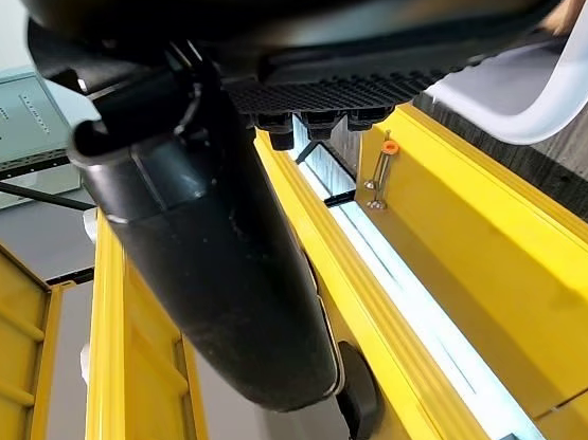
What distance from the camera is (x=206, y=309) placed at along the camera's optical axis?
0.193 ft

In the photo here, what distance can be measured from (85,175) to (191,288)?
0.080 ft

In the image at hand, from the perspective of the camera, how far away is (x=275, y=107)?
69 mm

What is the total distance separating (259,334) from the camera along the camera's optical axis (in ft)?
0.210

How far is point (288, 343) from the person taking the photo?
0.223 ft

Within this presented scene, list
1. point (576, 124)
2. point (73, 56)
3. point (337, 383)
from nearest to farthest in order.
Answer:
point (73, 56) → point (337, 383) → point (576, 124)

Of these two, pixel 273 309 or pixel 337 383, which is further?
pixel 337 383

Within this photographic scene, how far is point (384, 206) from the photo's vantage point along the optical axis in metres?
1.023

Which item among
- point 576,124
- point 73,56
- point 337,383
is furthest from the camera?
point 576,124

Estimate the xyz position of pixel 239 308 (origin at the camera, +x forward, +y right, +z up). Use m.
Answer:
(0.060, -0.010, -0.017)

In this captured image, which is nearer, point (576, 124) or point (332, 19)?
point (332, 19)

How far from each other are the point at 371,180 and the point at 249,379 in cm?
101.5

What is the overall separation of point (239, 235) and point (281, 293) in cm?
1.6

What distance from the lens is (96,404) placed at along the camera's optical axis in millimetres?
428

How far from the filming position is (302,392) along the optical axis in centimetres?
7.7

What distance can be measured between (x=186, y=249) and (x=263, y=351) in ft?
0.096

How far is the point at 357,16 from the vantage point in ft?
0.149

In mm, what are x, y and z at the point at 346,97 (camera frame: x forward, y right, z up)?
(67, 11, 25)

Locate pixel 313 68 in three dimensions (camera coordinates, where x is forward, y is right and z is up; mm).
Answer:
(52, 3, 24)

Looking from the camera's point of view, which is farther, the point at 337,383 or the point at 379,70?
the point at 337,383

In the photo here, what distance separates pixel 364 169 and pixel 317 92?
3.400 ft

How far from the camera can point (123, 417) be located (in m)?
0.418
